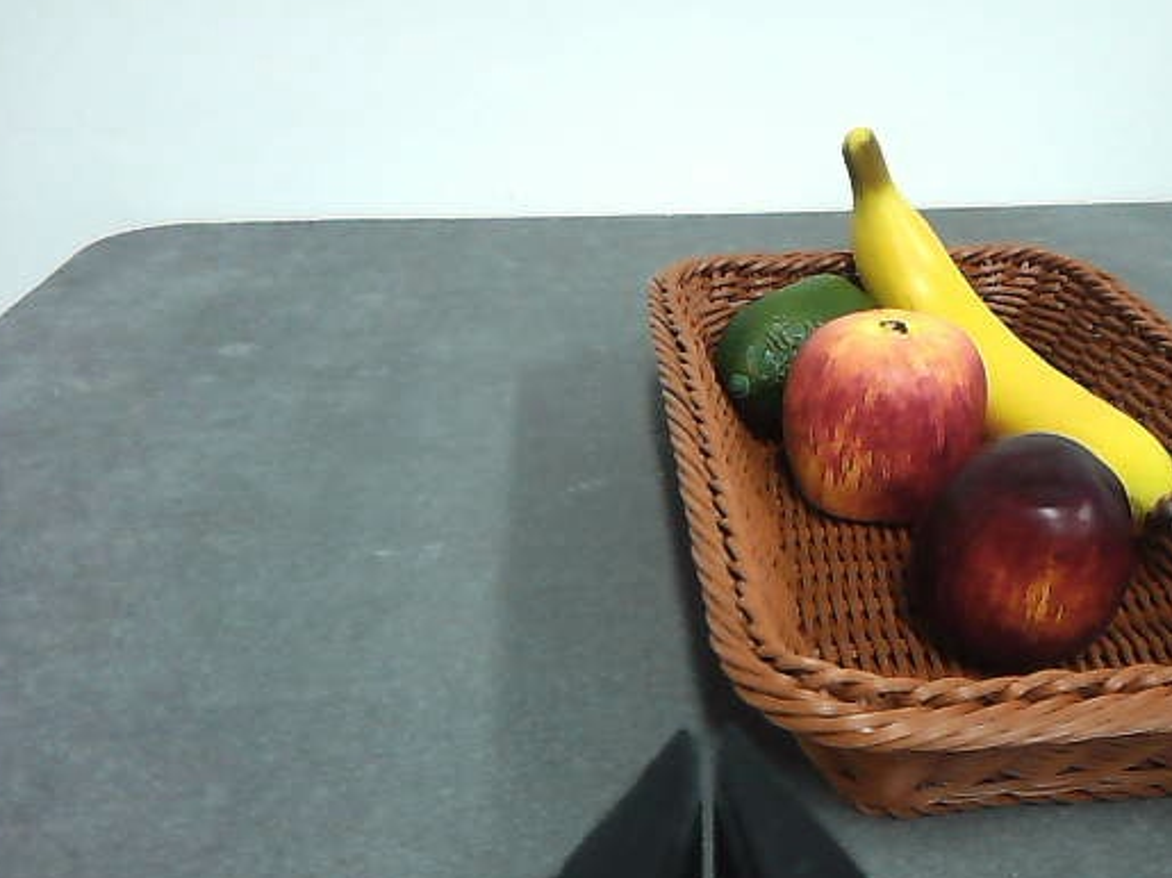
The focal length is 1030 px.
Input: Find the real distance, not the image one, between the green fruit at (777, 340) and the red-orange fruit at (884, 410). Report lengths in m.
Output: 0.078 meters
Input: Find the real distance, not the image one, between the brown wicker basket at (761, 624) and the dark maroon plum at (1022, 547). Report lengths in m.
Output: 0.083 meters
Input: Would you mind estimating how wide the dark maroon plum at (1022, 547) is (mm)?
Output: 54 millimeters
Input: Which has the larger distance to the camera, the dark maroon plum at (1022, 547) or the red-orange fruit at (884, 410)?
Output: the red-orange fruit
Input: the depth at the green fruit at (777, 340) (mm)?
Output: 396 millimeters
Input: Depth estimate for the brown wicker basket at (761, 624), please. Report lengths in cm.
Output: 23.3 centimeters
